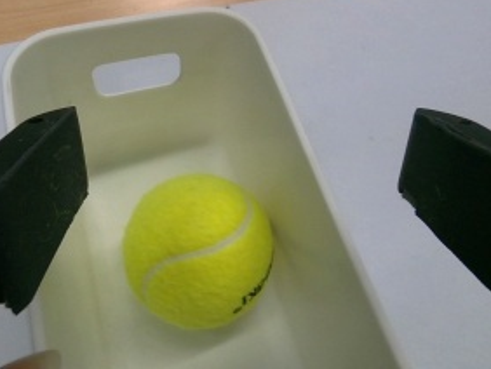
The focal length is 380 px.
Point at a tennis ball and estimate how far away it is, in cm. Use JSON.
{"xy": [197, 242], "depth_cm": 14.7}
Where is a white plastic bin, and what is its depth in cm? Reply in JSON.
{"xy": [209, 120], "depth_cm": 21.2}
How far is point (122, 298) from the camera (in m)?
0.190
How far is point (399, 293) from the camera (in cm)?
20.5
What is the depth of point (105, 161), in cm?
21.5
